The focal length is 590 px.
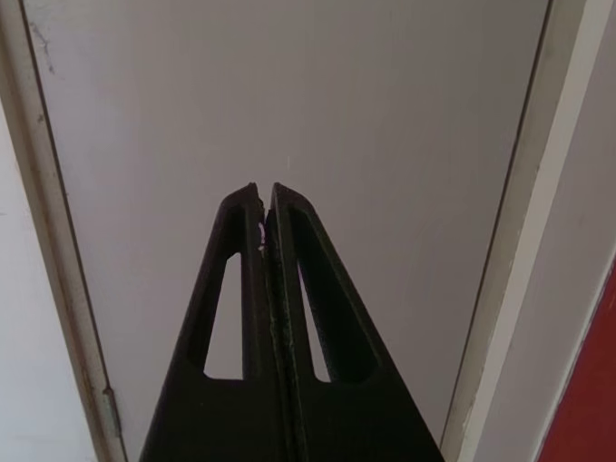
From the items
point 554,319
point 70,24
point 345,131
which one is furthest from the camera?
point 554,319

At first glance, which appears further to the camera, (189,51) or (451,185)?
(451,185)

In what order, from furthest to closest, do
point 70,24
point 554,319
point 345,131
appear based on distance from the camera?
point 554,319
point 345,131
point 70,24

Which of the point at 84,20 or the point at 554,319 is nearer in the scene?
the point at 84,20

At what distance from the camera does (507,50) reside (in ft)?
2.045

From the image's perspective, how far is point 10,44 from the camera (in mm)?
562

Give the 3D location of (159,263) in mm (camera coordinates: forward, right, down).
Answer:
(731, -190, 41)

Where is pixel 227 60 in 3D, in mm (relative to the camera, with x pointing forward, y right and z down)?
(598, -84, -175)

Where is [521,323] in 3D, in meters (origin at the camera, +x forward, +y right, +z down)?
(0.781, 0.257, 0.114)

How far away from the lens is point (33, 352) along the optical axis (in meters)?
0.759

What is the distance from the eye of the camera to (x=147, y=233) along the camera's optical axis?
705 millimetres

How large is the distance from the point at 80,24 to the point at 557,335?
672mm

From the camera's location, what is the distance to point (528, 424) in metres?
0.891

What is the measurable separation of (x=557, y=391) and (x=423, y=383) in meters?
0.170

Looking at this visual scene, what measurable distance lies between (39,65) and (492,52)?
46.0 centimetres

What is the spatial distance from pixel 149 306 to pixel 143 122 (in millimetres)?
266

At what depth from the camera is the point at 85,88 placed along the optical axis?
59.7cm

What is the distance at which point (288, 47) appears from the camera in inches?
23.53

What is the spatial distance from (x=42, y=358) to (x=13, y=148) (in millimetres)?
322

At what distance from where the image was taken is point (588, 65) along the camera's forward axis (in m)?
0.608

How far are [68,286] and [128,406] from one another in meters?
0.244

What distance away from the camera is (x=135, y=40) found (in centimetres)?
57.5
